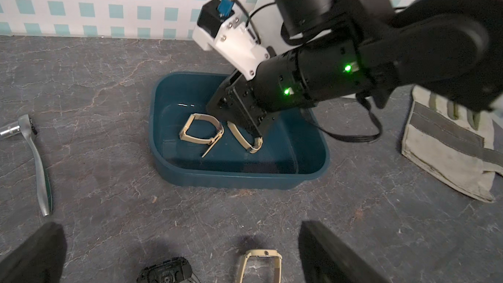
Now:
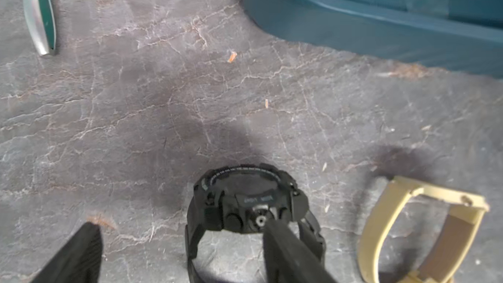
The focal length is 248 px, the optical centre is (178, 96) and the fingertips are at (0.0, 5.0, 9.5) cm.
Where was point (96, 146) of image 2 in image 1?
[76, 270]
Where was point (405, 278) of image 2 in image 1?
out of view
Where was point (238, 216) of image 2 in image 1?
[157, 281]
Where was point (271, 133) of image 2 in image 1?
[180, 241]
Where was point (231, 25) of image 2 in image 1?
[152, 182]
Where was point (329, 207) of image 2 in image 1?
[217, 280]
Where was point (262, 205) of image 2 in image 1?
[166, 270]
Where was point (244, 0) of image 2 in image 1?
[156, 168]
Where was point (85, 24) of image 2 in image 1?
[69, 193]
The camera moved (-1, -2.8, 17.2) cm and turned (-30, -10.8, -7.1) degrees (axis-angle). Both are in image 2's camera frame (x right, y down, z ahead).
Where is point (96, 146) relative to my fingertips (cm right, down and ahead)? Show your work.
Match in image 1: (76, 270)
Lens distortion: small, but non-square pixels can throw off triangulation
Depth ≈ 16.8 cm
Right of the camera ≈ -5.6 cm
Down from the camera ≈ 3.1 cm
From the fingertips = (right, down, depth) - fingertips = (-5.6, 3.1, 16.8) - (0.0, 5.0, 9.5) = (-5.6, -1.9, 7.3) cm
If I closed now, would that point be between the fingertips? no
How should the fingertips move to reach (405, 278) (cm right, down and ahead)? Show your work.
Match in image 1: out of view, so can't triangulate
Depth ≈ 15.2 cm
Right of the camera ≈ 14.0 cm
Down from the camera ≈ 10.5 cm
From the fingertips = (right, down, depth) - fingertips = (14.0, 10.5, 15.2) - (0.0, 5.0, 9.5) = (14.0, 5.5, 5.7) cm
If I closed now, would that point be between the fingertips? no
